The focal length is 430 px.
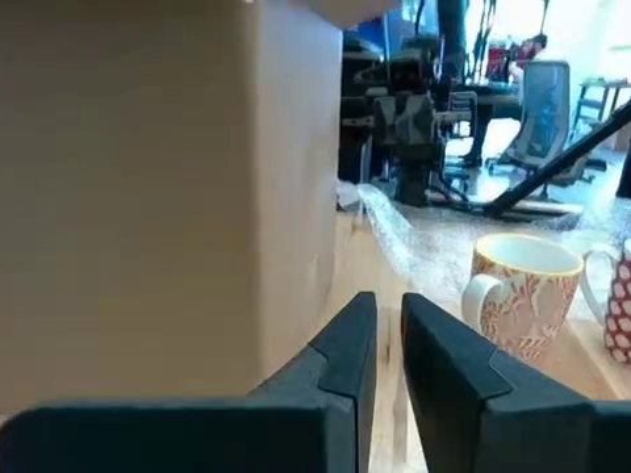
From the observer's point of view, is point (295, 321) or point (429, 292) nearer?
point (295, 321)

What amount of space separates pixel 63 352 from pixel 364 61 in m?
0.510

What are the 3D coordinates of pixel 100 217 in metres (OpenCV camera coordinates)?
(-0.098, -0.009, 0.204)

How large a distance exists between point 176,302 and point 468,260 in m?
0.404

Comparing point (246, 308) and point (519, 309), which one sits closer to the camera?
point (246, 308)

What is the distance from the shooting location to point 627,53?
2601mm

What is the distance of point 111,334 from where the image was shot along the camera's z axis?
0.232 meters

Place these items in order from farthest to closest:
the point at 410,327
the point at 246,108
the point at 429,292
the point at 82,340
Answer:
1. the point at 429,292
2. the point at 82,340
3. the point at 246,108
4. the point at 410,327

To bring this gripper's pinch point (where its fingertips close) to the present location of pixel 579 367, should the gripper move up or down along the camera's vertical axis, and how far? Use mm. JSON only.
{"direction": "down", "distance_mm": 88}

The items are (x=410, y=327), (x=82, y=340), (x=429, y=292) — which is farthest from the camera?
(x=429, y=292)

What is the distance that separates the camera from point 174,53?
16.9cm

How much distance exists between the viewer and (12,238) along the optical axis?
21.8cm

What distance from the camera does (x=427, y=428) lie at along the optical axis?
0.259 ft

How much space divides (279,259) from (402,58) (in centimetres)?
44.9

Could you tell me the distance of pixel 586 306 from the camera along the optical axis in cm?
42.0

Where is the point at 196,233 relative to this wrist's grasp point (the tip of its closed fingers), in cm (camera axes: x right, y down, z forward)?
(-7.3, -2.2, 9.0)

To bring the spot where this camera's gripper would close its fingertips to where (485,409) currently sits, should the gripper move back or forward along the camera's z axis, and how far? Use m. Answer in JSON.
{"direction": "back", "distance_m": 0.054}

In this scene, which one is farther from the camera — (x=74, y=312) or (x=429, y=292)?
(x=429, y=292)

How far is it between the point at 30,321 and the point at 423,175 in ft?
1.905

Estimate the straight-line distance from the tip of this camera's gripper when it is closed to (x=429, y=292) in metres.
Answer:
0.359

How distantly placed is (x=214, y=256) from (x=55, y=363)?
0.127m

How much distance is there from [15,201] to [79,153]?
45 millimetres

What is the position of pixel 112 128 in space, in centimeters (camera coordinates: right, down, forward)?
(-8.4, -4.5, 18.6)

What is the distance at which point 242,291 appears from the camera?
0.673 ft

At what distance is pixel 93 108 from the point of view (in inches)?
7.23

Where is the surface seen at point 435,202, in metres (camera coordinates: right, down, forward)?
(0.214, -0.059, 0.740)

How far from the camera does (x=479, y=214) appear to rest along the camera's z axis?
2.318ft
